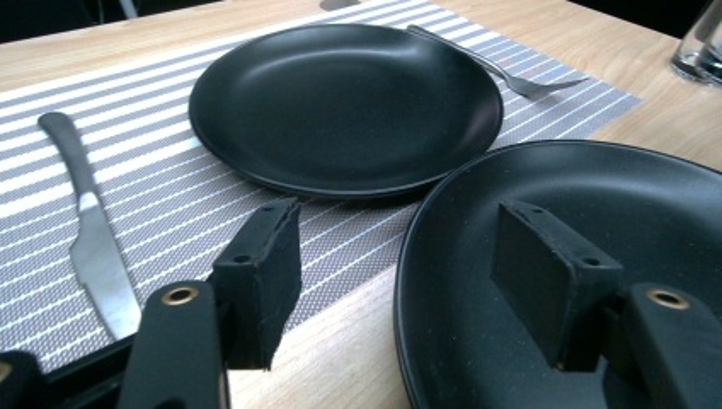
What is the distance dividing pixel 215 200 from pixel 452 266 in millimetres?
144

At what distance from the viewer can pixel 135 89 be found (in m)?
0.306

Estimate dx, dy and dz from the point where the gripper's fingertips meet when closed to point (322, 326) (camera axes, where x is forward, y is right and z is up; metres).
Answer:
(0.059, -0.028, -0.049)

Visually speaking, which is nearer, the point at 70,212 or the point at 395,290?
the point at 395,290

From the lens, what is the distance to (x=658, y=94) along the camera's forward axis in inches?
15.56

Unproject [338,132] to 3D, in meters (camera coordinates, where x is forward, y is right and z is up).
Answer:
(0.282, -0.018, 0.056)

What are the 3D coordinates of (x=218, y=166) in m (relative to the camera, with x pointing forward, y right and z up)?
(0.247, -0.096, 0.027)

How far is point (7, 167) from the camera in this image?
0.223 meters

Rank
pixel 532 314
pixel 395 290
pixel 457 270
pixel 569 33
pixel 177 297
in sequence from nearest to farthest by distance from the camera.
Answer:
pixel 177 297
pixel 532 314
pixel 395 290
pixel 457 270
pixel 569 33

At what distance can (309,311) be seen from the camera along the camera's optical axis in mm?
178

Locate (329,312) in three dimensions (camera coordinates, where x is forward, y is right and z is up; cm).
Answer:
(17.8, -1.6, -5.1)

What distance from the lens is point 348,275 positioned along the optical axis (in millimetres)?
195

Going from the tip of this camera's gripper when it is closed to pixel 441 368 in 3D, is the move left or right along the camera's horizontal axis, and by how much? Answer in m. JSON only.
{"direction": "right", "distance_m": 0.022}

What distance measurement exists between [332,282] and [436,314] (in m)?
0.057

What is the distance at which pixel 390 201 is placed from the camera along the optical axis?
0.241 metres

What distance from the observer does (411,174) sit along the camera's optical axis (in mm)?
254

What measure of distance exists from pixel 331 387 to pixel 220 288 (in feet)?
0.346

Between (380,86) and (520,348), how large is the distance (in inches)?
9.74

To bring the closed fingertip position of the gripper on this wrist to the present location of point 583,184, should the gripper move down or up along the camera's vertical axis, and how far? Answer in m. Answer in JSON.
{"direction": "up", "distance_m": 0.021}

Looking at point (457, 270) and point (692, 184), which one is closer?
point (457, 270)

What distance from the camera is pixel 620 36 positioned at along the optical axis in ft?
1.705

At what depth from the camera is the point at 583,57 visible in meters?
0.460

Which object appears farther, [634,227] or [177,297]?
[634,227]

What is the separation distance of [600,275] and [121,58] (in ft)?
1.359

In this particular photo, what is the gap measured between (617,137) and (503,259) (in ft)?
1.040

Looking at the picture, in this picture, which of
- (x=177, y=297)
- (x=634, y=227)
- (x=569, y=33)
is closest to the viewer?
(x=177, y=297)

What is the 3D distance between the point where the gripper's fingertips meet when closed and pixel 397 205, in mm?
126
